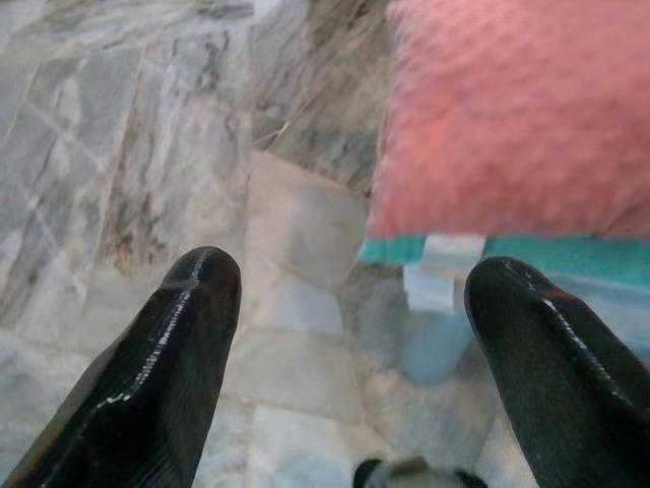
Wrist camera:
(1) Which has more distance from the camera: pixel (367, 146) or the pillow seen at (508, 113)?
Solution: pixel (367, 146)
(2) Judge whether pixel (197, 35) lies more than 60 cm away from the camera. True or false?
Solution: true
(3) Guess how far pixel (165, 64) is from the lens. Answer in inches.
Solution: approximately 42.3 in
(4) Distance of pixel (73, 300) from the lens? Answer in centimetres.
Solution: approximately 77.7 cm
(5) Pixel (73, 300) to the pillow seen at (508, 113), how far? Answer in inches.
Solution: approximately 31.7 in
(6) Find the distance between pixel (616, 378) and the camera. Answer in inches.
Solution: approximately 2.4 in
